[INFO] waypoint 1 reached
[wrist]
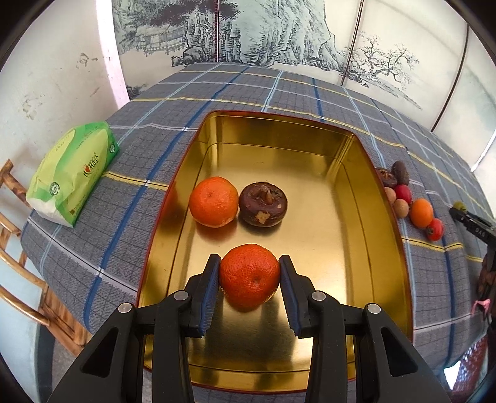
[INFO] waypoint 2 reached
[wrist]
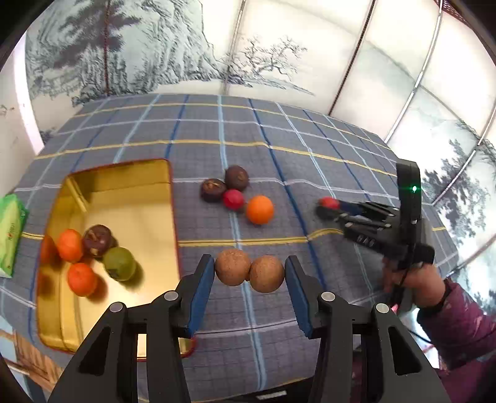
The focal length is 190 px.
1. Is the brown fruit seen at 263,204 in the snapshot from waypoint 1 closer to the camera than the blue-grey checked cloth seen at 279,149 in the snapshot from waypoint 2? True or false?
True.
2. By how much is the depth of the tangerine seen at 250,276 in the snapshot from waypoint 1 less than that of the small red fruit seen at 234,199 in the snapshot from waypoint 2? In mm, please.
153 millimeters.
